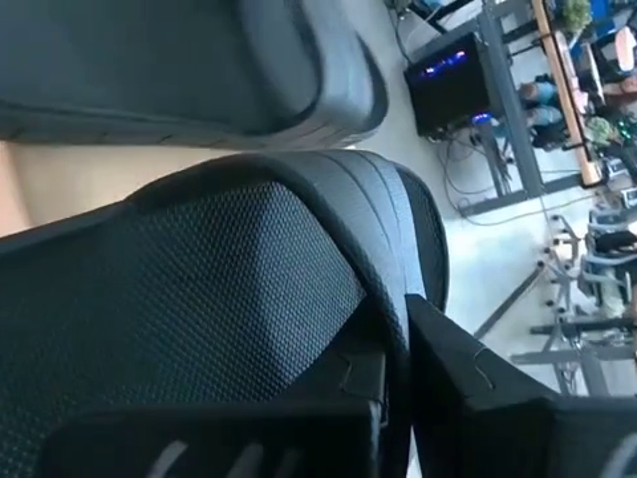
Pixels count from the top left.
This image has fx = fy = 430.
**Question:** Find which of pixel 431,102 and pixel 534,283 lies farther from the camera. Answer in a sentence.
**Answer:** Pixel 534,283 is farther.

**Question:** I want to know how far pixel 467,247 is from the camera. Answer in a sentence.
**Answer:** Pixel 467,247 sits about 293cm away.

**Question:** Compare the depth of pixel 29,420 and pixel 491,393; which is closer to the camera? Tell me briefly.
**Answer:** Going with pixel 491,393.

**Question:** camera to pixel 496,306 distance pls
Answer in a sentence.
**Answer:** The depth is 308cm.

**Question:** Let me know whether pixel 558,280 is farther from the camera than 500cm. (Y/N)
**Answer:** N

